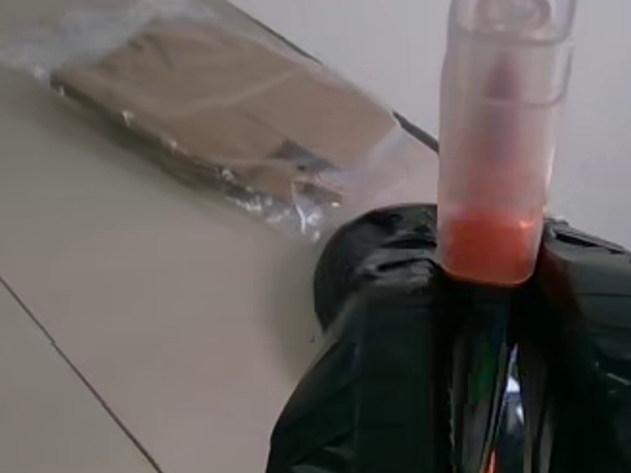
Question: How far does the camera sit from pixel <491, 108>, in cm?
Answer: That's 7.3 centimeters.

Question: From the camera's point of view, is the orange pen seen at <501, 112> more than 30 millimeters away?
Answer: Yes

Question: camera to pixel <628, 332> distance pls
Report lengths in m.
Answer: Depth: 0.066 meters.

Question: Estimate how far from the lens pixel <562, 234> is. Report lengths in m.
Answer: Pixel <562, 234> sits about 0.085 meters away.

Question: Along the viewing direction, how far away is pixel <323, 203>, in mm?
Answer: Somewhere near 520 millimeters.

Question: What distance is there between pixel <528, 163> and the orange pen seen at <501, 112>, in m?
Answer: approx 0.006 meters

